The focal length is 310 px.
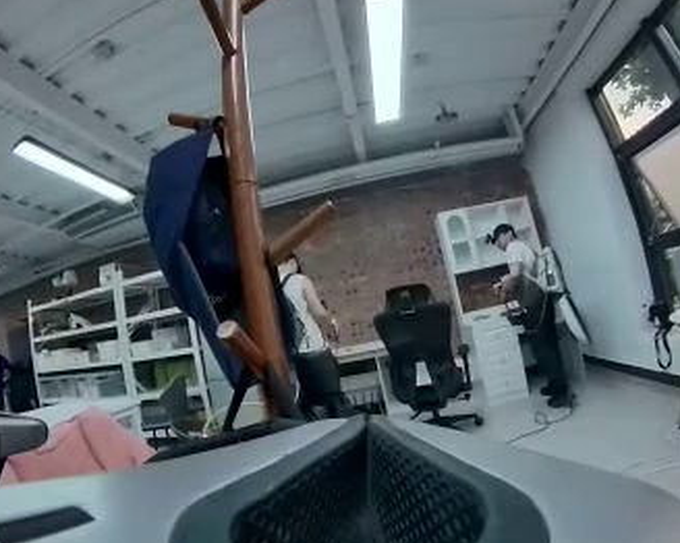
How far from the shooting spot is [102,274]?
335.8 centimetres

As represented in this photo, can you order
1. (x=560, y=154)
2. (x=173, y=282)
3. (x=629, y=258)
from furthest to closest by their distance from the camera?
(x=560, y=154) > (x=629, y=258) > (x=173, y=282)

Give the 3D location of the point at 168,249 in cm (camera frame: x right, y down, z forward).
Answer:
(-16.0, -2.0, 27.7)

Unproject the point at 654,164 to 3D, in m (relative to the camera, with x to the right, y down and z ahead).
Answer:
(2.488, -0.866, 1.721)

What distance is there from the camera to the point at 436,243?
3.339m

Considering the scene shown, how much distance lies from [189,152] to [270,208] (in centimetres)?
347.4

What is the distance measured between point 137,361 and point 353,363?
2.394 metres

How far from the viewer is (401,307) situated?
1990mm

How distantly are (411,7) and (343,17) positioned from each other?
45.7 centimetres

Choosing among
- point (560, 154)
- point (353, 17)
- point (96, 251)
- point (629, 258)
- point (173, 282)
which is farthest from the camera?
point (96, 251)

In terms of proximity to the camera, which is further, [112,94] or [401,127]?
[401,127]

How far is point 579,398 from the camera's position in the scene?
6.462ft

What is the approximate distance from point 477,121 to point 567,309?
227.1cm

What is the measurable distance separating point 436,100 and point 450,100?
0.519 feet

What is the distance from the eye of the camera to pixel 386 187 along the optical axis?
3498mm

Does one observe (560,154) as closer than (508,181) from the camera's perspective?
Yes

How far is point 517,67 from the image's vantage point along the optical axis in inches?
89.30

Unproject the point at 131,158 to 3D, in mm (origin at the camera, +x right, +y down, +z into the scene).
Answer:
(-1834, -973, 2422)

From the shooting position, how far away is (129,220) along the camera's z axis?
3350 millimetres

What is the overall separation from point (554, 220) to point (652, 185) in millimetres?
1214

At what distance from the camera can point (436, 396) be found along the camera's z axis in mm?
1909

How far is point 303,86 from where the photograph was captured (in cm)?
229.0

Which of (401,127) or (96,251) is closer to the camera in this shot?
(401,127)
